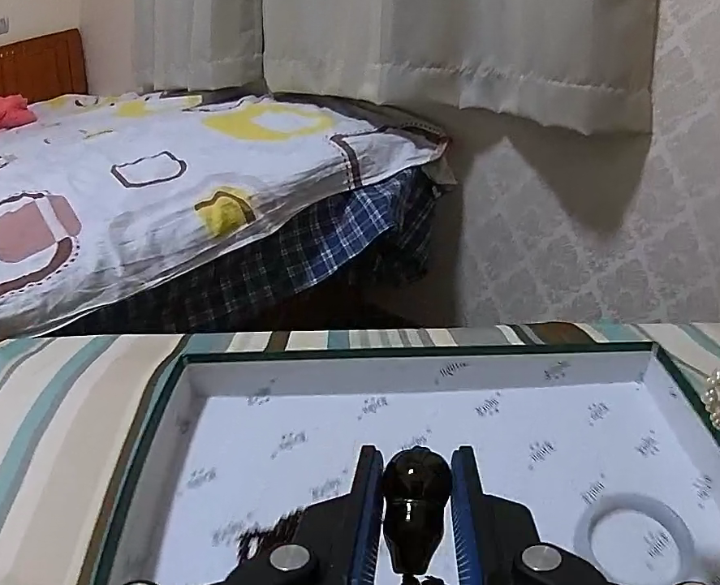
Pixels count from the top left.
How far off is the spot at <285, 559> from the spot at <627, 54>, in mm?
The distance is about 759 millimeters.

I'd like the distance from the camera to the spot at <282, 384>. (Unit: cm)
Around 31.9 centimeters.

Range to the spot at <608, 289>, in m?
The depth is 0.810 meters.

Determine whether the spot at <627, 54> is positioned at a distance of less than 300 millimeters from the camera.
nope

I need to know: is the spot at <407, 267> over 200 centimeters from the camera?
nope

